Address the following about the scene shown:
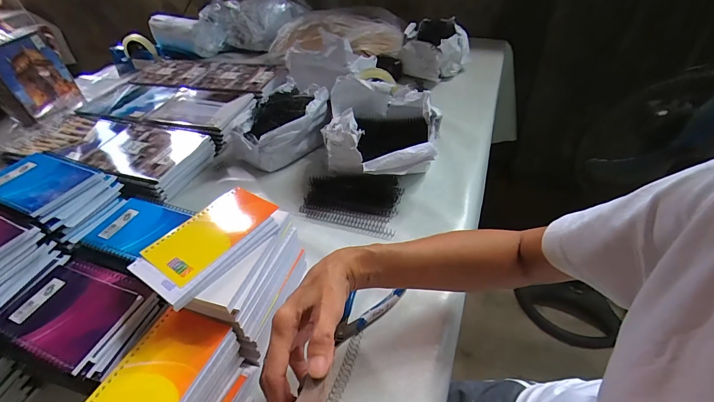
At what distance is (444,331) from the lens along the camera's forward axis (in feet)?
1.383

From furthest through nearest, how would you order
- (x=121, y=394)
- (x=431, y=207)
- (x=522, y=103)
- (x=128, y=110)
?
(x=522, y=103)
(x=128, y=110)
(x=431, y=207)
(x=121, y=394)

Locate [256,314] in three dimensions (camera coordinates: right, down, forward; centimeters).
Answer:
(-10.8, 12.1, 37.0)

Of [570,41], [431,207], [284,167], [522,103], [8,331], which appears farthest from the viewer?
[522,103]

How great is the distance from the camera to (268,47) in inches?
46.05

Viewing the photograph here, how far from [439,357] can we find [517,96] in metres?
1.136

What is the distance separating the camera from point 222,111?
79.2 centimetres

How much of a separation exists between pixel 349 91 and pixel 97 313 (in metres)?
0.532

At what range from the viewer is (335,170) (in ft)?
2.065

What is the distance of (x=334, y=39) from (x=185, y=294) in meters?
0.814

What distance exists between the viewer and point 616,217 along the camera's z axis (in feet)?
0.925

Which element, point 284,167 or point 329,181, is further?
point 284,167

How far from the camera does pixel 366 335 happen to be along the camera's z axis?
0.427 meters

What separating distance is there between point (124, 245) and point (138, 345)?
5.19 inches

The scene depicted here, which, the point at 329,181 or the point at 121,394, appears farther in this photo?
the point at 329,181

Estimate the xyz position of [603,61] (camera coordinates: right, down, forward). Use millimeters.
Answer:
(835, -474, 1174)

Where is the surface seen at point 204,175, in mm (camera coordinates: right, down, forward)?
(-306, -51, 697)

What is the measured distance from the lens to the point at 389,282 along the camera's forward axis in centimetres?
37.4

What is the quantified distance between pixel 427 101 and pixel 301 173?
0.912ft

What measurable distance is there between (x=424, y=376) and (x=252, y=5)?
3.963 feet

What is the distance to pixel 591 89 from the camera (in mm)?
1256

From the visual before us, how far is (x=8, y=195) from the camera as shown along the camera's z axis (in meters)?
0.412

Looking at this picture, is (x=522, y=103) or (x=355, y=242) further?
(x=522, y=103)
